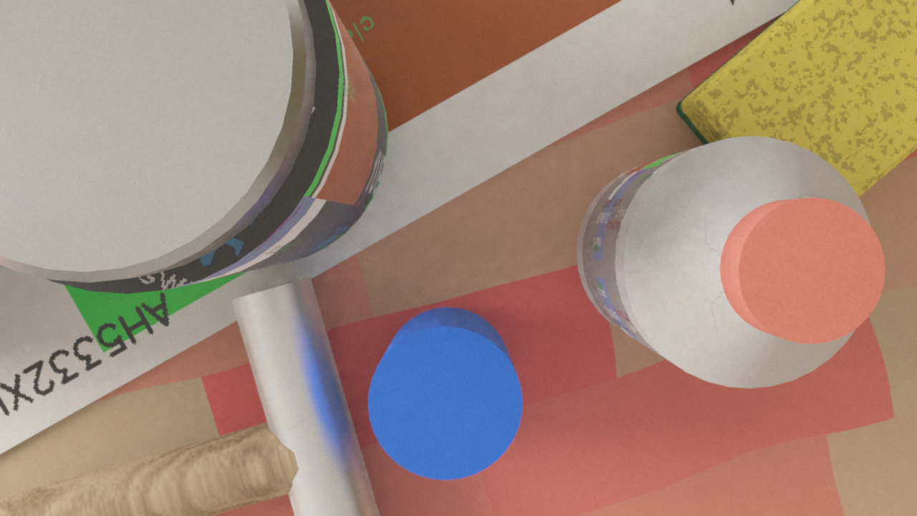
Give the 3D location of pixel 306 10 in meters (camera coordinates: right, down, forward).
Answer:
(-0.029, -0.048, 0.172)

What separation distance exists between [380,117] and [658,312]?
0.351 ft

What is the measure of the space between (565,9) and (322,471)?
173 millimetres

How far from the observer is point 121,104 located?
6.17 inches

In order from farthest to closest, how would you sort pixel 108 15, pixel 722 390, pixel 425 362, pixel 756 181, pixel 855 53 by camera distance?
1. pixel 722 390
2. pixel 855 53
3. pixel 425 362
4. pixel 756 181
5. pixel 108 15

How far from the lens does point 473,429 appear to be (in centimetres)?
25.3

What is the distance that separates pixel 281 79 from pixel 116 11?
31 millimetres

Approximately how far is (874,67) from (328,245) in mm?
185

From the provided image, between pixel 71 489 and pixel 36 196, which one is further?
pixel 71 489

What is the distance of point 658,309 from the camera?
0.21 metres

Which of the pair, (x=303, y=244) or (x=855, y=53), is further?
(x=855, y=53)

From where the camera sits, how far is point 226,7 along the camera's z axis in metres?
0.16

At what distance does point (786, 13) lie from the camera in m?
0.29

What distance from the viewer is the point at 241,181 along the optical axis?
157 millimetres

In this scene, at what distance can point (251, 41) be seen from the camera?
0.16 m

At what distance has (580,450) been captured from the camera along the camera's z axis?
1.025 feet

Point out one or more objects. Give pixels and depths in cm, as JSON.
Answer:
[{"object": "cylinder", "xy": [445, 395], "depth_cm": 25.2}]

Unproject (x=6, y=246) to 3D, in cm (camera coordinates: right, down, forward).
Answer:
(-8.0, -0.2, 15.8)
